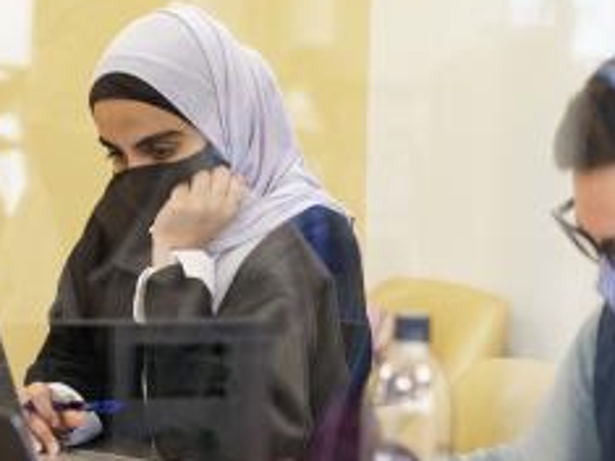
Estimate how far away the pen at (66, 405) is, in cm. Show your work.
Opposite edges: (21, 407), (123, 407)
Real span across the line of sight ≈ 14.0 cm
Span in pixels = 123 - 21 = 102 px
Focal length ≈ 2230 px
Depth = focal length · real span / span in pixels = 2230 · 14.0 / 102 = 306.1 cm
